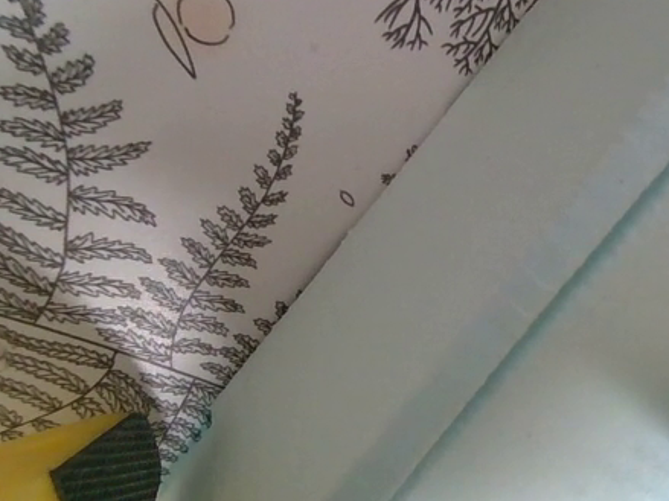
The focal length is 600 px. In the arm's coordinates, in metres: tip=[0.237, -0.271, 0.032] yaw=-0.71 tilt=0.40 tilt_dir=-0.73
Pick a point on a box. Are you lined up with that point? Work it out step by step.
Box: at (567, 312)
Where the gripper would land: (431, 438)
Gap right in the picture ≈ 0.010 m
Gap up in the picture ≈ 0.033 m
Picture right, in the arm's axes = (cos(yaw), sin(yaw)) = (cos(-0.71), sin(-0.71)) = (0.758, -0.652)
Picture up, in the arm's axes = (-sin(yaw), cos(yaw)) = (0.652, 0.758)
Move = gap right * picture right + gap up * picture up = 0.010 * (0.758, -0.652) + 0.033 * (0.652, 0.758) = (0.029, 0.018) m
New position = tip + move = (0.237, -0.271) + (0.029, 0.018) = (0.266, -0.253) m
Distance to move = sqrt(0.029^2 + 0.018^2) = 0.034 m
Lined up (within 0.02 m)? 0.034 >= 0.02, so no
